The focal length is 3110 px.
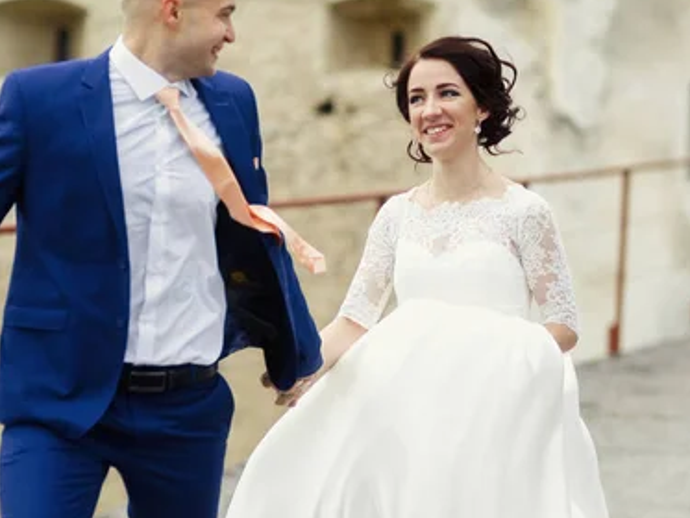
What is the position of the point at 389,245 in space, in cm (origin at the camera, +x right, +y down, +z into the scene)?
(9, -3, 615)

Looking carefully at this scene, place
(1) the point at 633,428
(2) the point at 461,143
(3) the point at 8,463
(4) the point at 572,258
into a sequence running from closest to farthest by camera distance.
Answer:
(3) the point at 8,463 < (2) the point at 461,143 < (1) the point at 633,428 < (4) the point at 572,258

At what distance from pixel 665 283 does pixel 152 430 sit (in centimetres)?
1288

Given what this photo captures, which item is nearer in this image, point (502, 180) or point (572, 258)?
point (502, 180)

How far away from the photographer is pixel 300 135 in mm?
17975

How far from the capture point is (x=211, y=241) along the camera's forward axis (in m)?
4.80

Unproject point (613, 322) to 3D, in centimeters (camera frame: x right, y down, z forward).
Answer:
(142, 34, 1644)

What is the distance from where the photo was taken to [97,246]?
4638 millimetres

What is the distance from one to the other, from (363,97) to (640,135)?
5.34 feet

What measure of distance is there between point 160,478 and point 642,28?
41.9ft

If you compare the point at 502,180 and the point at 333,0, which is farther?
the point at 333,0

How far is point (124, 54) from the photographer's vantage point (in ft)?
15.7

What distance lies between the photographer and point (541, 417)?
5.70 meters

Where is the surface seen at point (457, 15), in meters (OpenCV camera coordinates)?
(0.63, -1.35, 17.24)

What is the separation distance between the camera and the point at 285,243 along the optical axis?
500cm

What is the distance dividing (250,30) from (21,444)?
13.4 m

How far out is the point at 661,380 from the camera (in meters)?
13.4

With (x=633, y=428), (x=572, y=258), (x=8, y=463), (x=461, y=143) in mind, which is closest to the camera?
(x=8, y=463)

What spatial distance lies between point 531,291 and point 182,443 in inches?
54.6

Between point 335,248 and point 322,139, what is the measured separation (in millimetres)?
722

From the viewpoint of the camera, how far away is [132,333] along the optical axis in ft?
15.3

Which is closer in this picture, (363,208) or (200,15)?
(200,15)

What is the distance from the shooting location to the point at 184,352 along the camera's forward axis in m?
4.67
